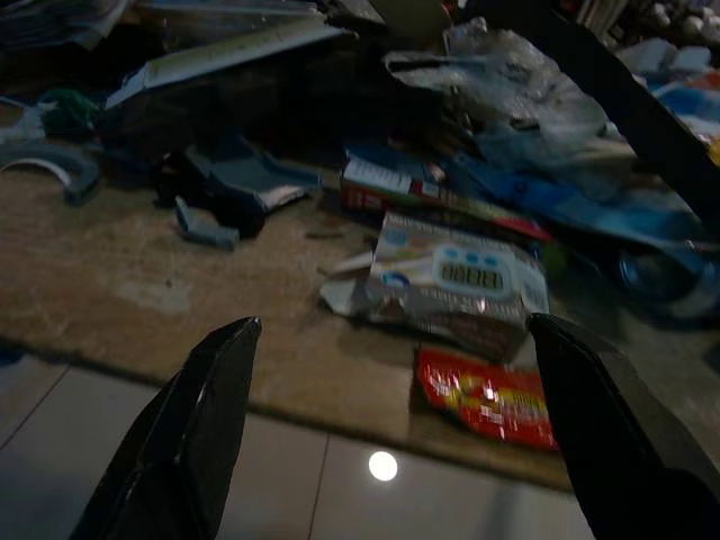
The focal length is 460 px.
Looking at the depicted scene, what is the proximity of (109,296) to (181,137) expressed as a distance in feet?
0.343

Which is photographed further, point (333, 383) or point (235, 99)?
point (235, 99)

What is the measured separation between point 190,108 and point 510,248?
0.594 ft

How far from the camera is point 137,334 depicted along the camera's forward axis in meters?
0.173

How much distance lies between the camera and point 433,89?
0.278 meters

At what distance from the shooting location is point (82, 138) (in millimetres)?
268

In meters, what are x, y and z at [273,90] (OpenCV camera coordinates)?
(-0.049, -0.097, 0.265)

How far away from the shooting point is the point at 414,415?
164mm

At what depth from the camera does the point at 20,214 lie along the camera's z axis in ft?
0.695

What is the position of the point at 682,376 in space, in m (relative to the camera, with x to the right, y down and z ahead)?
(0.139, 0.049, 0.202)

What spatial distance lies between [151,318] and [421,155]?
7.13 inches

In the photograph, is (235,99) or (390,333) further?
(235,99)

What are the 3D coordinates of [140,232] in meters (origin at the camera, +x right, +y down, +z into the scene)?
(-0.102, -0.014, 0.216)

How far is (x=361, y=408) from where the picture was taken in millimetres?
163

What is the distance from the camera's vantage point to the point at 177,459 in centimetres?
6.6

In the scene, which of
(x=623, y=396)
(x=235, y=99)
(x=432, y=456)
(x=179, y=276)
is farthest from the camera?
(x=235, y=99)

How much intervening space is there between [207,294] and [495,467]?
12.8 centimetres

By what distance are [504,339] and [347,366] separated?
6.6 centimetres

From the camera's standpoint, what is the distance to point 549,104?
0.871ft

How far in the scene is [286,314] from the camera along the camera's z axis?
7.56 inches

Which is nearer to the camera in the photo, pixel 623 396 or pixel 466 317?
pixel 623 396

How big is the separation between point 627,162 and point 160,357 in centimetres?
23.2

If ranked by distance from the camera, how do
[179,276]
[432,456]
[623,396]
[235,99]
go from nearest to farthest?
[623,396], [432,456], [179,276], [235,99]
